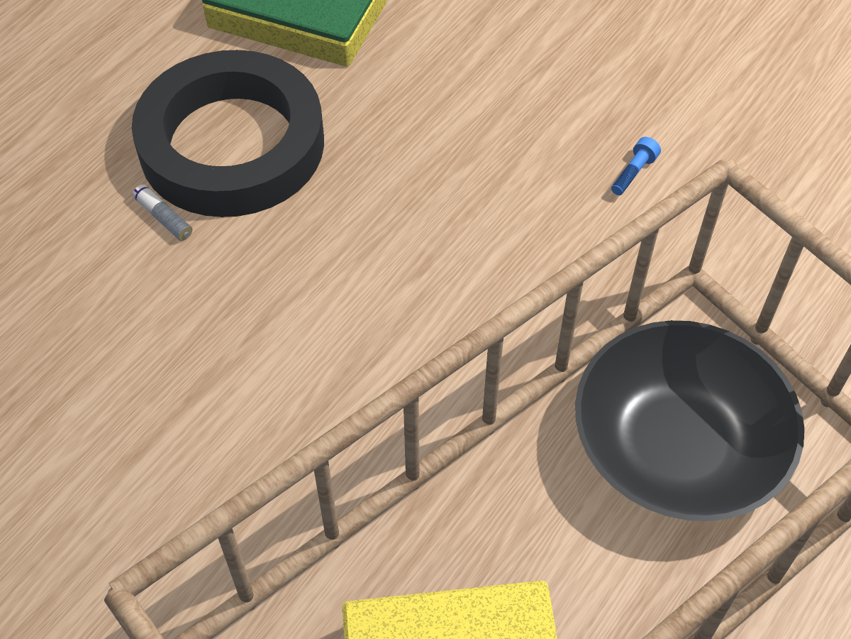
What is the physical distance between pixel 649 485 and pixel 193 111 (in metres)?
0.37

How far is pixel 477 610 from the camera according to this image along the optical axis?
1.823ft

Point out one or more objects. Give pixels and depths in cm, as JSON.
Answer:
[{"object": "bowl", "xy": [689, 420], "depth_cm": 64.1}, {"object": "bolt", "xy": [642, 156], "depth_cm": 73.1}]

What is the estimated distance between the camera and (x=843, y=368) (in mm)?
619

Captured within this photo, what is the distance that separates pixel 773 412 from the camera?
2.066 feet

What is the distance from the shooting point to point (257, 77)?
0.75 metres

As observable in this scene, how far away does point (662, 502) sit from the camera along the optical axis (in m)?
0.61

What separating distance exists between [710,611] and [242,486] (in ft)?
0.83

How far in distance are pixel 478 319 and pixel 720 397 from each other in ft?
0.45

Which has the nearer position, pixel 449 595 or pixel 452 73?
pixel 449 595

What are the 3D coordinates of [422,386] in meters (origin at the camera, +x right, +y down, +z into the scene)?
(-0.001, 0.030, 0.541)

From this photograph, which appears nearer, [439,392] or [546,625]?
[546,625]

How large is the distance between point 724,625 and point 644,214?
198 mm

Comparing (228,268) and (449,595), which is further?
(228,268)

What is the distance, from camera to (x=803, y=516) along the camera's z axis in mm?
505

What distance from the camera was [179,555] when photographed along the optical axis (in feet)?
1.63

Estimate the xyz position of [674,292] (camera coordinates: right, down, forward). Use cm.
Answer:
(13.8, -1.5, 67.8)

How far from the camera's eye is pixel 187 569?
0.60 meters
